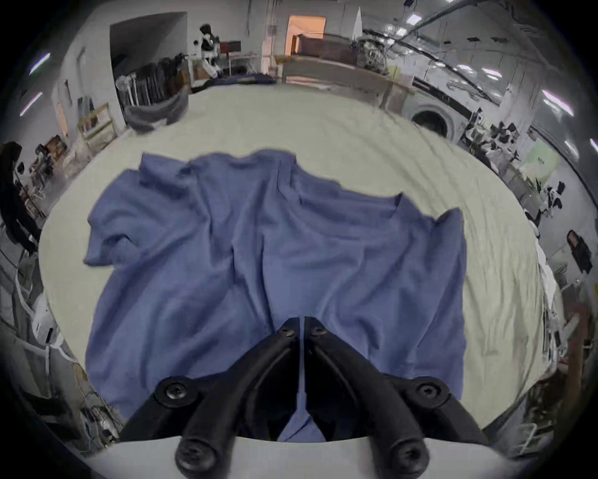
Query: Along the viewing direction, how far away is pixel x=291, y=252? Roughly is fine.
Result: 17 cm
Query: need distance pixel x=183, y=338 to pixel x=291, y=252
Roughly is fine.
Result: 13 cm
Query: Who is nearer to the camera, pixel x=183, y=338 or pixel x=332, y=168?
Result: pixel x=183, y=338
Query: If you measured from the camera, would pixel x=429, y=262 or pixel x=319, y=177 be closer?
Result: pixel x=429, y=262
